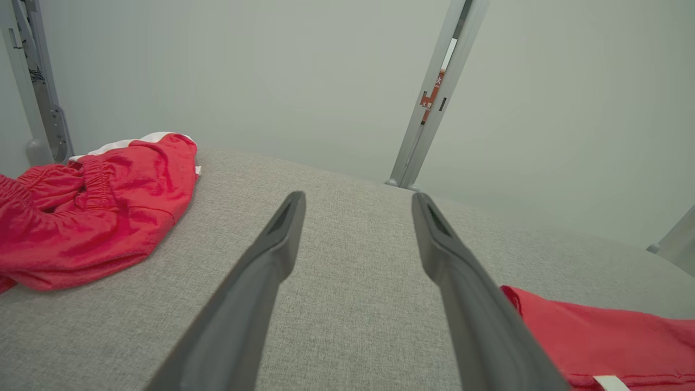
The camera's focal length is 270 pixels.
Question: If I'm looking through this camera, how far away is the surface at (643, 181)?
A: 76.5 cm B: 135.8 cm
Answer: A

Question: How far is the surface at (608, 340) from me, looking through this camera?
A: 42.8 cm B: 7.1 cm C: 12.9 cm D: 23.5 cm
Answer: D

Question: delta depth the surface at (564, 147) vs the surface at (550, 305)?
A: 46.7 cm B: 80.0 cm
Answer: A

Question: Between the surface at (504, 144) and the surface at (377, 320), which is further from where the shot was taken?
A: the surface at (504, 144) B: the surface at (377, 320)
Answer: A

